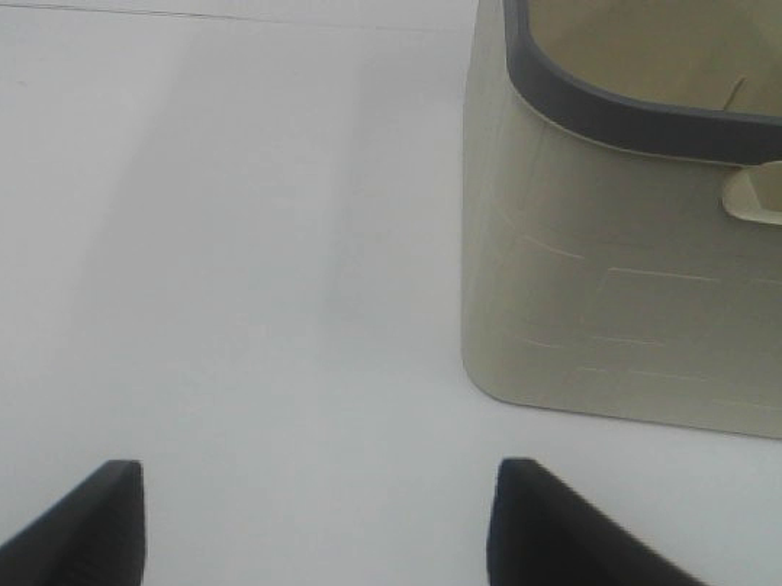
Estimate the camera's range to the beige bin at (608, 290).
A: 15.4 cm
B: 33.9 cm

B

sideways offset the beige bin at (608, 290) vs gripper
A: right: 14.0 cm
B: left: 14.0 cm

A

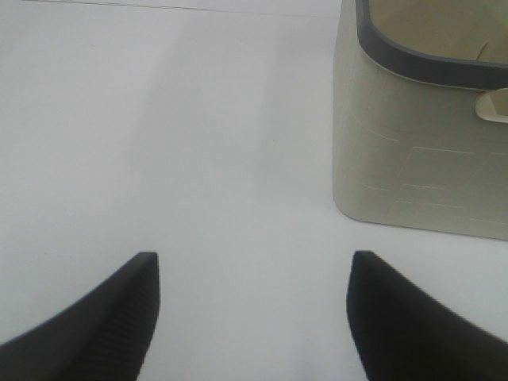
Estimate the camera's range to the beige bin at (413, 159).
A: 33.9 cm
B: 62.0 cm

A

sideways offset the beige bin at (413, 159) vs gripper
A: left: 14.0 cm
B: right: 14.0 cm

B

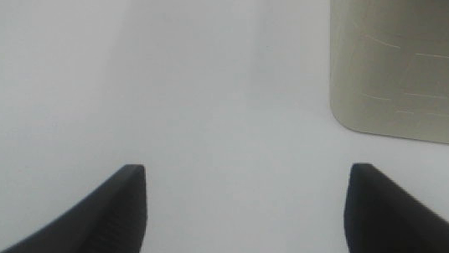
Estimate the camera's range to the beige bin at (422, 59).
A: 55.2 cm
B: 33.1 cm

B

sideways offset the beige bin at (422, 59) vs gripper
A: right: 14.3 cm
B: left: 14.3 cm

A

